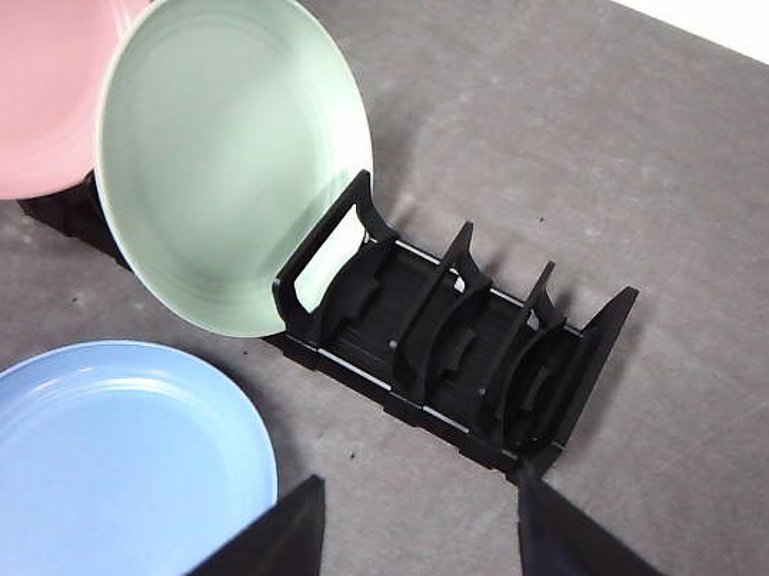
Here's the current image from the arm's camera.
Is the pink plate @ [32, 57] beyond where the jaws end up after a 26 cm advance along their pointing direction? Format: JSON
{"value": true}

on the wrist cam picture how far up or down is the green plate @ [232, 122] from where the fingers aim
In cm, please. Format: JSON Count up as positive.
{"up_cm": 5}

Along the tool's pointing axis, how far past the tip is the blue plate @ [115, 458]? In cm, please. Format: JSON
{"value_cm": 23}

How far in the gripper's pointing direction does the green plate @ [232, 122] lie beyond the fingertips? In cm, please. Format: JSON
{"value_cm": 31}

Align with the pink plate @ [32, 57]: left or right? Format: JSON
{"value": "left"}

